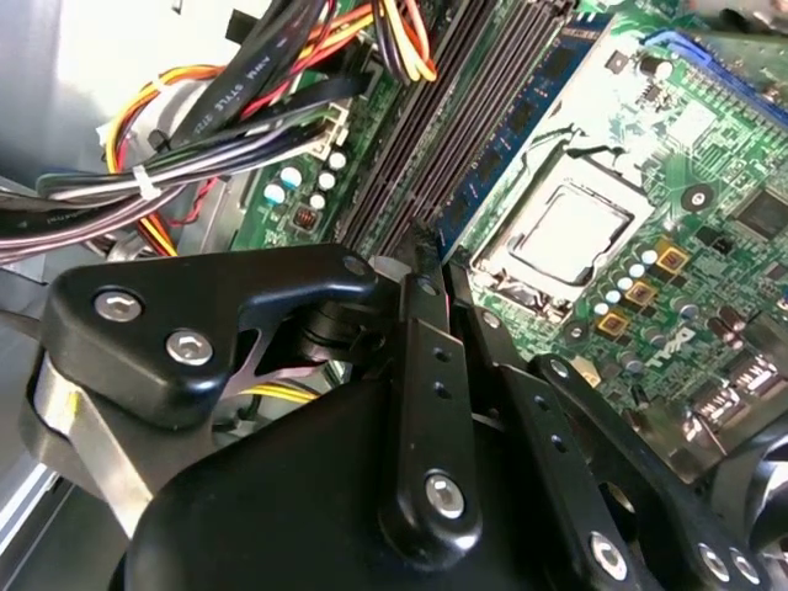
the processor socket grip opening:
65 mm
